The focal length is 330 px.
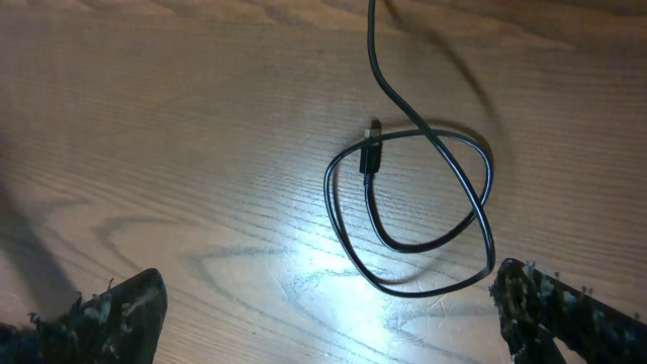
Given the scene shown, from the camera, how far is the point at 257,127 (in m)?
0.27

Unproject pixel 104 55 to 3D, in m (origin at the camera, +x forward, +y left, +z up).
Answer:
(0.293, 0.195, 0.113)

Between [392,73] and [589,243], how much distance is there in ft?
0.59

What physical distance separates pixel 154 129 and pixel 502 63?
0.935ft

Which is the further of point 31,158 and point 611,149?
point 31,158

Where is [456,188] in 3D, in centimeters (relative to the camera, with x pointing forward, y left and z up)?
(23.9, -9.9, -0.6)

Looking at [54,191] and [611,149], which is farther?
[54,191]

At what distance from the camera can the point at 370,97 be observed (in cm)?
24.2

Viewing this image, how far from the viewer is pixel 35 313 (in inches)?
15.49

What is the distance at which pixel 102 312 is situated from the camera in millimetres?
69

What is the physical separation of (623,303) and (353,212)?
0.20m

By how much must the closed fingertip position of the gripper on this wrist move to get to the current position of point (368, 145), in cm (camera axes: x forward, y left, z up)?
(15.1, -3.6, 6.1)

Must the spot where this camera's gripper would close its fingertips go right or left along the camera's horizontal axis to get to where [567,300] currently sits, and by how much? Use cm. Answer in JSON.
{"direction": "right", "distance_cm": 5.5}

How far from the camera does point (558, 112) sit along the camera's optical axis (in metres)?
0.21

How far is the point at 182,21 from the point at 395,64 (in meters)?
0.18

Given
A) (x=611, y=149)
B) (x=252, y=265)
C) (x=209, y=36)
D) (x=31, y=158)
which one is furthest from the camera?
(x=31, y=158)

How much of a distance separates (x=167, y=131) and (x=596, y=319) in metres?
0.31

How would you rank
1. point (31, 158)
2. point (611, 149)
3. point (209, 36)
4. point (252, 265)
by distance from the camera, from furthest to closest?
point (31, 158) > point (252, 265) > point (209, 36) > point (611, 149)

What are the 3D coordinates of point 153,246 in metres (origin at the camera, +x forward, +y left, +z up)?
(0.324, 0.166, -0.065)

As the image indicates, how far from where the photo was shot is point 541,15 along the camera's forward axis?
204 mm

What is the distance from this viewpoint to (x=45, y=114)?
32.5 cm

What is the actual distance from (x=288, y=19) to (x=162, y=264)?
25.7 cm

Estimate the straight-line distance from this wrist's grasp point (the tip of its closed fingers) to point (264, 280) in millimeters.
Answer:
217

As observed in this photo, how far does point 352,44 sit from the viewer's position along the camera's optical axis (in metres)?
0.24

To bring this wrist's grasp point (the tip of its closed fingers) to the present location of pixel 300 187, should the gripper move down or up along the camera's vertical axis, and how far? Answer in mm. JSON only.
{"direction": "up", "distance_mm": 29}

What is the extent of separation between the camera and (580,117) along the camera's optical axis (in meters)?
0.21
